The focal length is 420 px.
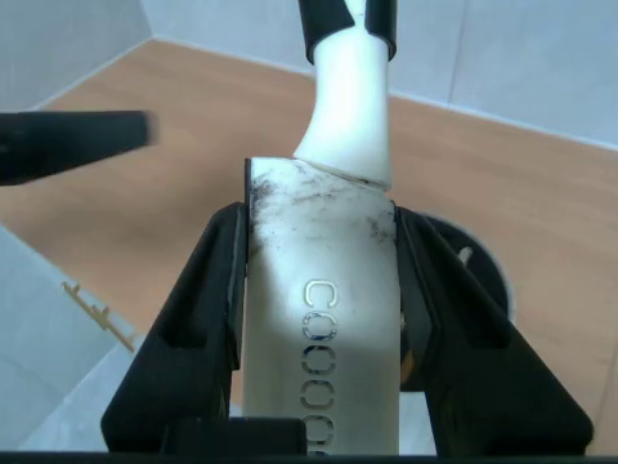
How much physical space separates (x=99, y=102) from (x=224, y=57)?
0.314 m

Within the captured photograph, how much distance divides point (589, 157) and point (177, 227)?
64.3 centimetres

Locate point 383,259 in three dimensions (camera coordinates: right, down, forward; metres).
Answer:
(0.023, 0.009, 0.134)

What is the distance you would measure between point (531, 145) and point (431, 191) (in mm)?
196

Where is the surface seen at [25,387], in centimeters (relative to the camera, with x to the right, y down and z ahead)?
(-77.4, 42.4, 109.8)

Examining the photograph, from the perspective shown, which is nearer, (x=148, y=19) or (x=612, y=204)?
(x=612, y=204)

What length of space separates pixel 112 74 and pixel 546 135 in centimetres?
93.3

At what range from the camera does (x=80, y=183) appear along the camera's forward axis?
0.745 meters

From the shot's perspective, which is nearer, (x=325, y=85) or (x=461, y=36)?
(x=325, y=85)

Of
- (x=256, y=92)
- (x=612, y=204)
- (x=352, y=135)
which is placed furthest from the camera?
(x=256, y=92)

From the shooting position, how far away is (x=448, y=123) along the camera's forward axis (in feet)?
2.470

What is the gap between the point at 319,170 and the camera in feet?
0.450

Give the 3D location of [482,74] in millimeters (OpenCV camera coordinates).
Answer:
(273, -249, 672)

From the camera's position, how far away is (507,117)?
27.47 inches

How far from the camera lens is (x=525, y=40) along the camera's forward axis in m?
0.603

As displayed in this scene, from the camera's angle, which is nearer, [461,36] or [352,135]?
[352,135]

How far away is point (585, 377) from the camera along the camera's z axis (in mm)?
442

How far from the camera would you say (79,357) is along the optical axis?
1.204 meters

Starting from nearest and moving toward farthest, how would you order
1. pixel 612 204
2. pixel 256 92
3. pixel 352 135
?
pixel 352 135
pixel 612 204
pixel 256 92

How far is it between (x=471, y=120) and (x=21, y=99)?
0.899 metres

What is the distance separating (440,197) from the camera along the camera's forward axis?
2.075 ft

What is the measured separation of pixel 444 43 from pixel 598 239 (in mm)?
365

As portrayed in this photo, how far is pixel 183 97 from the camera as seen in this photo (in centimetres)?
92.0
